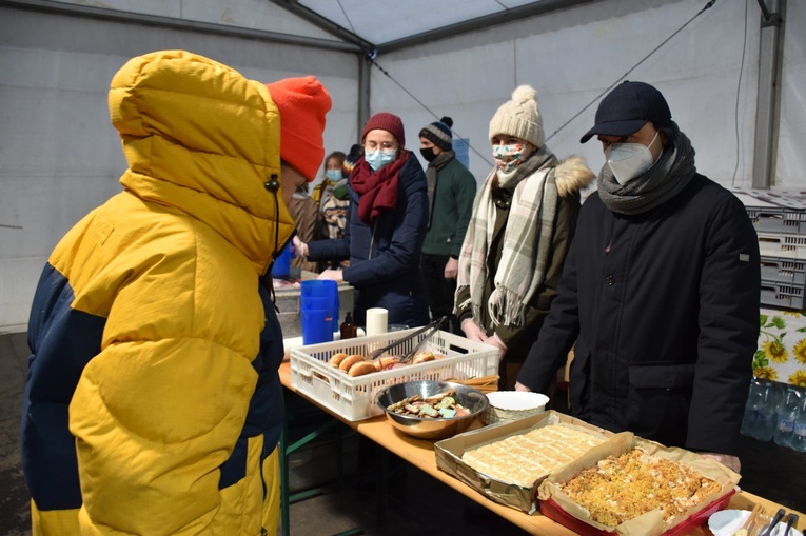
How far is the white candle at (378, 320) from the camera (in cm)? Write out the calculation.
Endpoints: (376, 307), (376, 335)
True size: about 11.8 cm
Size in the image = 335 - 307 = 28 px
Focal length: about 610 px
Depth = focal length * true size / size in the image = 610 * 11.8 / 28 = 257.1 cm
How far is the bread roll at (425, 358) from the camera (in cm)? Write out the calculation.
Endpoints: (411, 363), (435, 357)
True size: about 9.4 cm
Size in the image = sqrt((435 - 411)^2 + (363 - 357)^2) = 25 px
Depth = focal length * true size / size in the image = 610 * 9.4 / 25 = 229.4 cm
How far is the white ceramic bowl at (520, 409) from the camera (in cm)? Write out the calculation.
Endpoints: (487, 409), (549, 398)
True size: about 19.4 cm
Size in the image = sqrt((549 - 487)^2 + (409 - 398)^2) = 63 px
Depth = focal length * true size / size in the image = 610 * 19.4 / 63 = 187.8 cm
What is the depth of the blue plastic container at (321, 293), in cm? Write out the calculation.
Endpoints: (335, 282), (335, 331)
True size: about 21.3 cm
Size in the image = 331 - 282 = 49 px
Depth = focal length * true size / size in the image = 610 * 21.3 / 49 = 265.2 cm
